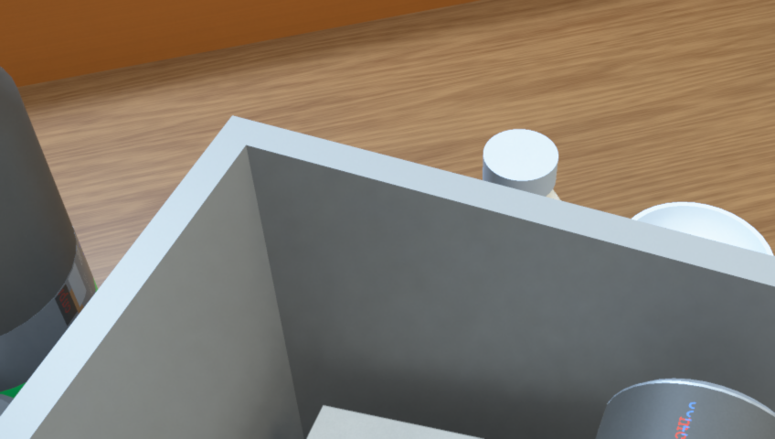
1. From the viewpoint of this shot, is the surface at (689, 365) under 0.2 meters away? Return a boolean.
false
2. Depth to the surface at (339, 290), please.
about 0.412 meters
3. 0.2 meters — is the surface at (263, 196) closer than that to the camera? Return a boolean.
false
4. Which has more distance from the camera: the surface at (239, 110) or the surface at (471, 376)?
the surface at (239, 110)
